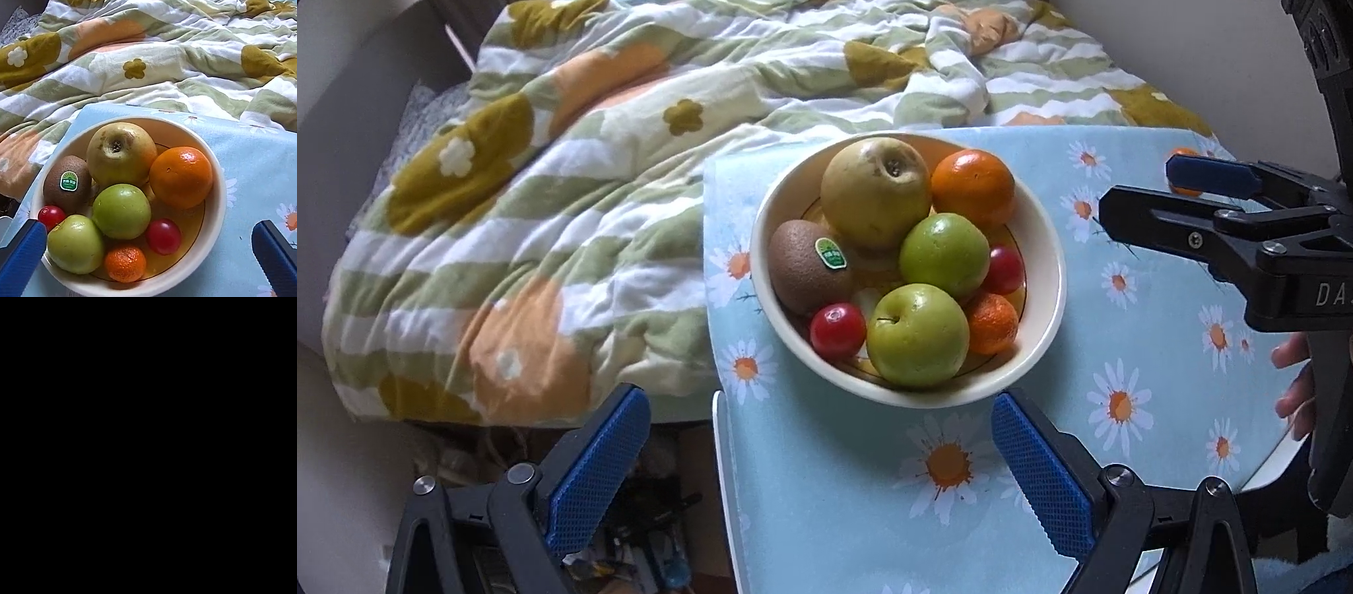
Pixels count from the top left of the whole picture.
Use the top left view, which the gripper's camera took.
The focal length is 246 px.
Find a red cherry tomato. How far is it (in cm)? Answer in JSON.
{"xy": [165, 236], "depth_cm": 20.1}
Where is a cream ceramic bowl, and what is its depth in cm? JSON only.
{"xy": [216, 212], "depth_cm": 20.0}
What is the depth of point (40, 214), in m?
0.225
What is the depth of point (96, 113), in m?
0.355
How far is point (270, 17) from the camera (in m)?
0.754
